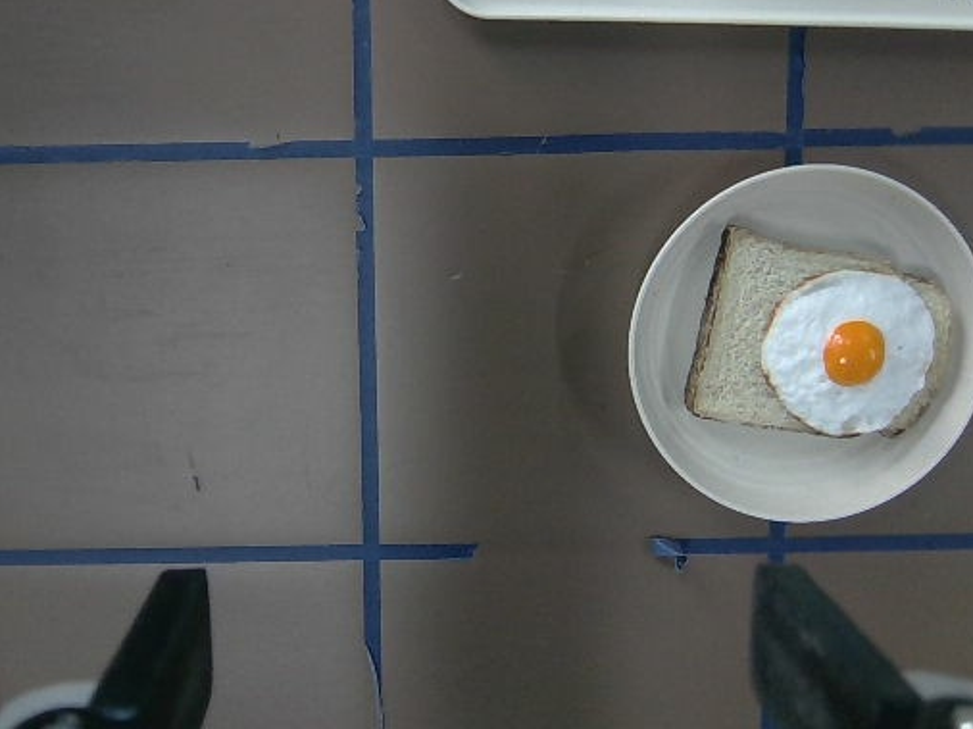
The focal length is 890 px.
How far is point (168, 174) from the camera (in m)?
0.51
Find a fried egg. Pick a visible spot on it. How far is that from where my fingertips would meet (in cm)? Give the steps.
Where the fingertips would meet: pixel (472, 590), depth ~ 16.0 cm
Fried egg: pixel (848, 349), depth ~ 48.3 cm
Forward = object depth - fingertip depth = 48.3 - 16.0 = 32.3 cm
Right of the fingertips ~ 22.8 cm
Down from the fingertips ~ -1.3 cm
Total distance = sqrt(forward**2 + right**2 + down**2) = sqrt(32.3**2 + 22.8**2 + (-1.3)**2) = 39.6 cm
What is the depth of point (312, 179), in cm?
50.5
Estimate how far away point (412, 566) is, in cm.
53.4
